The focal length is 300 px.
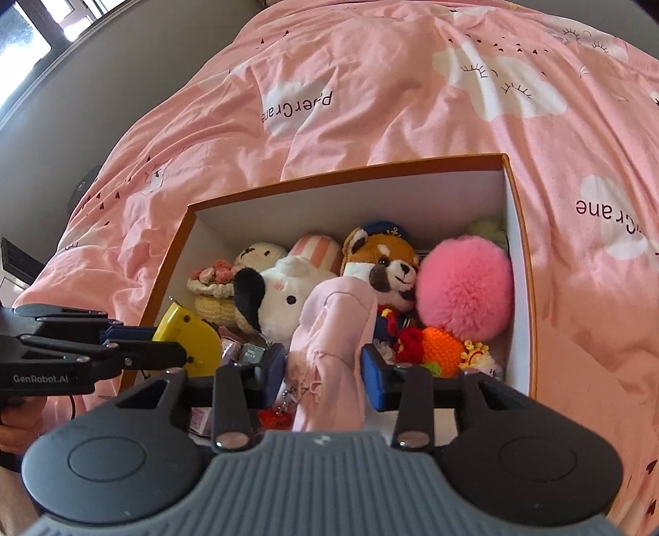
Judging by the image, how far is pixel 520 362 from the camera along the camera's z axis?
0.467 feet

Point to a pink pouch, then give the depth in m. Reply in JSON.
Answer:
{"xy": [334, 330], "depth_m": 0.139}

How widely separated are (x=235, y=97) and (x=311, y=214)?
402 mm

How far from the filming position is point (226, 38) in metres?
1.391

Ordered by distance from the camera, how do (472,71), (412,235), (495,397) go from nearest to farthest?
(495,397) < (412,235) < (472,71)

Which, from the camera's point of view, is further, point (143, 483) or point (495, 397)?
point (495, 397)

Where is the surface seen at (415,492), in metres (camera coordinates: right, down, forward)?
(0.015, 0.035, 0.039)

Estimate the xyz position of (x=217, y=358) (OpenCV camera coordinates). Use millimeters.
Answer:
(-75, 56, 202)

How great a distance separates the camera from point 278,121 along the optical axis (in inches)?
18.68

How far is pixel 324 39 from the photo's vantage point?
44.9 cm

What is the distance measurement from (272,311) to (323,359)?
0.119 m

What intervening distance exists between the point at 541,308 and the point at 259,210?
28.4 centimetres

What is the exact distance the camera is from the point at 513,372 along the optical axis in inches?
6.41

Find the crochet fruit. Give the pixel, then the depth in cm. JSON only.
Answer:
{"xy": [441, 351], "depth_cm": 20.4}

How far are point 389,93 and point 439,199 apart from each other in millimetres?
257

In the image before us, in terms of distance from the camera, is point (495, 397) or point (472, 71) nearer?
point (495, 397)

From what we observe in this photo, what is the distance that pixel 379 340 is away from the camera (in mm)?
228

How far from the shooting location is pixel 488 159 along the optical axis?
179 millimetres

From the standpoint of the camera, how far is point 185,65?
1262mm
